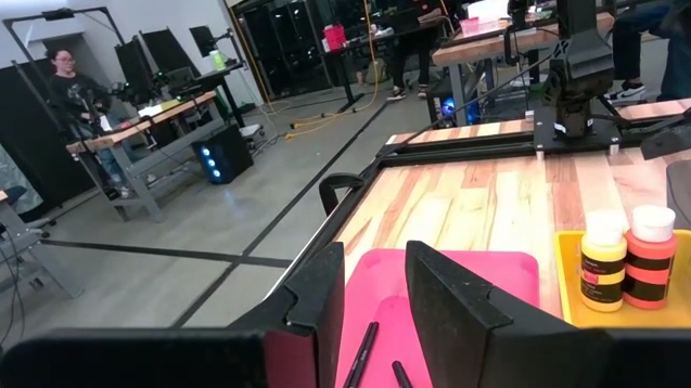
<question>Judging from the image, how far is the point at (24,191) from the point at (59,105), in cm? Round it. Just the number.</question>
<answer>157</answer>
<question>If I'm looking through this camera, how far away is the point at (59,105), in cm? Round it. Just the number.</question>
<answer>311</answer>
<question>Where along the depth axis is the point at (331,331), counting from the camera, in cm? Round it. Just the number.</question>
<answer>7</answer>
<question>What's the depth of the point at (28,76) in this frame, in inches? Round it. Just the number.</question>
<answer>159</answer>
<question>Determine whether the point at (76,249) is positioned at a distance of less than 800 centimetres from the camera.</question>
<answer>Yep</answer>
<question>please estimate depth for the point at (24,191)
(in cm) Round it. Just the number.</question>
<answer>395</answer>
